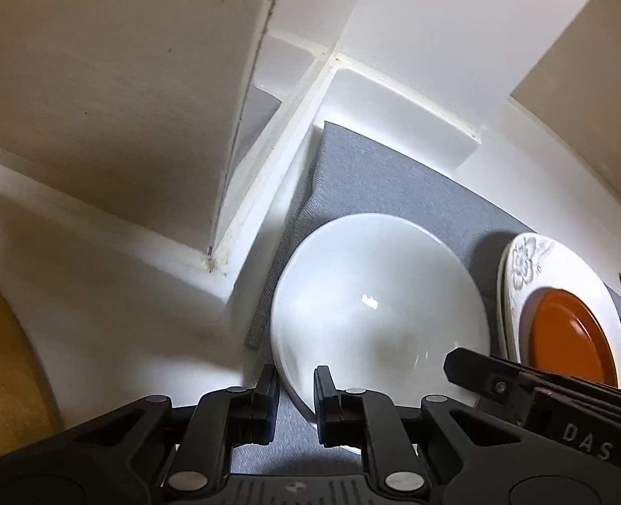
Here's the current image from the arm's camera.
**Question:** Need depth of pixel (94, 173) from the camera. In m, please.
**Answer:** 0.151 m.

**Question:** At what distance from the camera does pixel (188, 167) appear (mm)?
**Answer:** 130 mm.

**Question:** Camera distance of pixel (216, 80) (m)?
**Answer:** 0.095 m.

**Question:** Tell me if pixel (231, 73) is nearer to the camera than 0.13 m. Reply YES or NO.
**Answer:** YES.

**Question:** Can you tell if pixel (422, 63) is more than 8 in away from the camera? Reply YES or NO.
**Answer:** YES.

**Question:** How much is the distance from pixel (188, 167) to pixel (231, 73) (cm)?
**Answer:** 4.8 cm.

